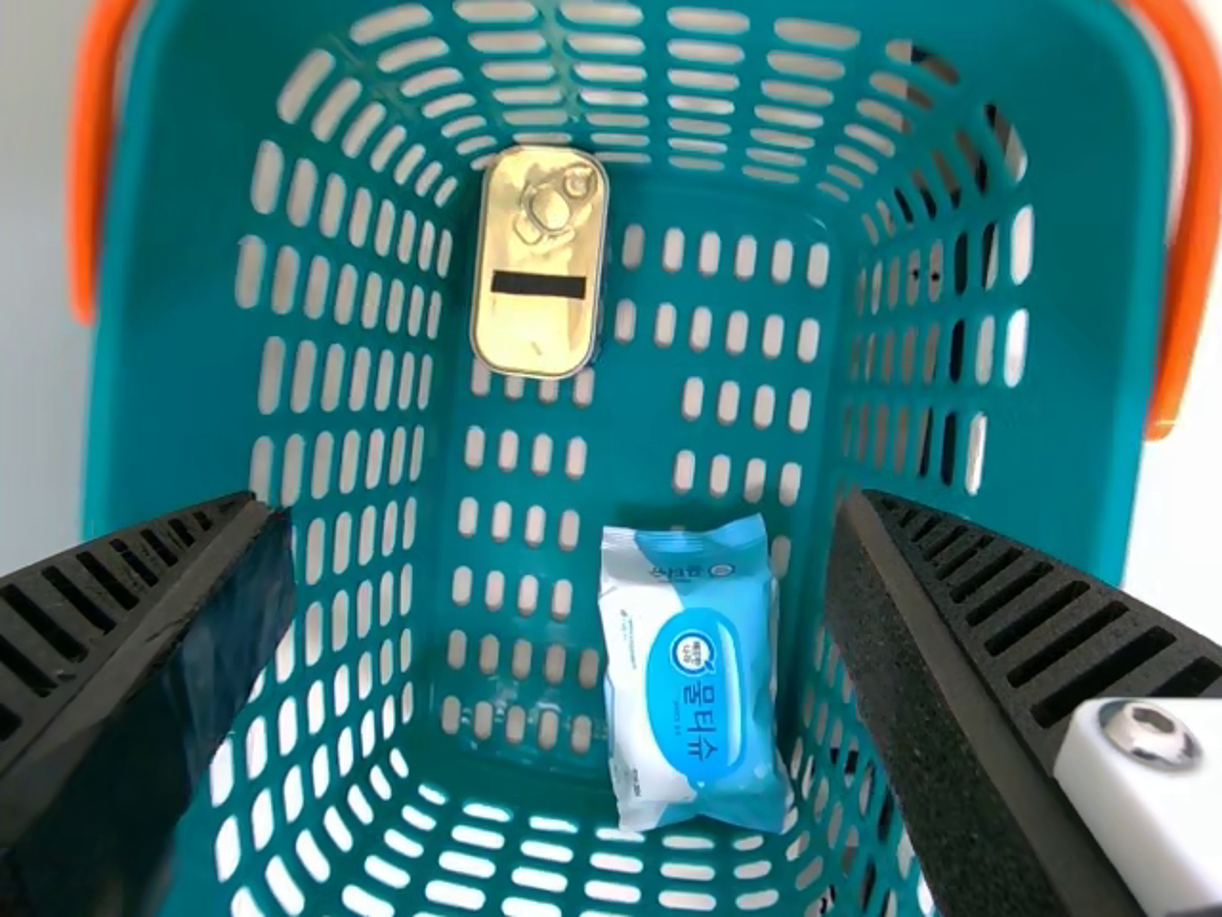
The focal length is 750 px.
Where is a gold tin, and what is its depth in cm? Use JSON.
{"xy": [539, 268], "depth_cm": 33.2}
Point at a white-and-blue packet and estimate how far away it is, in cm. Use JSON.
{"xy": [692, 679], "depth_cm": 33.4}
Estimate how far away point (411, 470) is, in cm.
35.5
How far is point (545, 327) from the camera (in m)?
0.334
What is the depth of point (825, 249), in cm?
36.8
